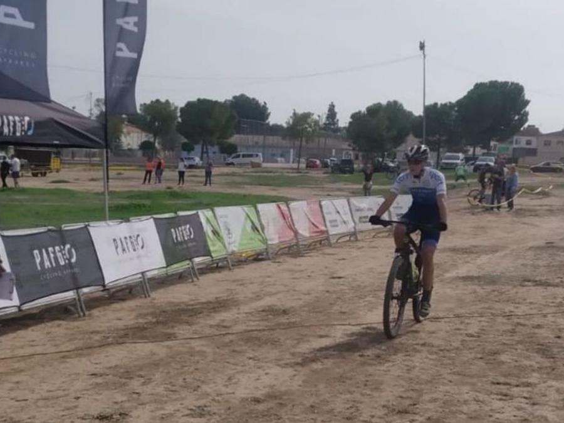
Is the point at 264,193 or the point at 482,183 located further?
the point at 264,193

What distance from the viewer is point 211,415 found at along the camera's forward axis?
6.17m

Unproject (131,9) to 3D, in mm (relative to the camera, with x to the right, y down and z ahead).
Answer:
(-2327, -3130, 13825)

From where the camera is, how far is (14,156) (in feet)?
149

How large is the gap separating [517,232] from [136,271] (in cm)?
1391

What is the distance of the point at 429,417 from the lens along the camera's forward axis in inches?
239

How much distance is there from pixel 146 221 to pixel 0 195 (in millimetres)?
23542

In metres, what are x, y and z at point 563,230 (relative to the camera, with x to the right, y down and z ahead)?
(7.48, 0.50, 23.35)

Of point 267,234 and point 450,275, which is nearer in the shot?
point 450,275

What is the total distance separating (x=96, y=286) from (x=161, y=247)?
6.36 feet

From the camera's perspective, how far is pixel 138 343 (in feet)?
28.5

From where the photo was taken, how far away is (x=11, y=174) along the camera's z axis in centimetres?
4201

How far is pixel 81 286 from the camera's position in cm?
1038

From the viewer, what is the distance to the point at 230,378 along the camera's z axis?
7201mm

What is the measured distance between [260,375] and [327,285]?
5596 mm

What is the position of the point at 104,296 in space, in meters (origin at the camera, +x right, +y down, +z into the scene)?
(-2.33, 1.12, 11.72)

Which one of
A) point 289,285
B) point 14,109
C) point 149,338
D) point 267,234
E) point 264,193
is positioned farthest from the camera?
point 264,193

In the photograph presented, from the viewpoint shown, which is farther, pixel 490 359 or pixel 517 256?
pixel 517 256

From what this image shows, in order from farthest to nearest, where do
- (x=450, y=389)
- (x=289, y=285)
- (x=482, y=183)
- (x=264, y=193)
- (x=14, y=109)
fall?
(x=264, y=193) > (x=482, y=183) > (x=289, y=285) > (x=14, y=109) > (x=450, y=389)

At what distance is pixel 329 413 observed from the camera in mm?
6181

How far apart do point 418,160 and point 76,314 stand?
172 inches

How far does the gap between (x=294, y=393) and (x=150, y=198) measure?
28.3 meters

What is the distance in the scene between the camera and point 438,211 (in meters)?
9.01
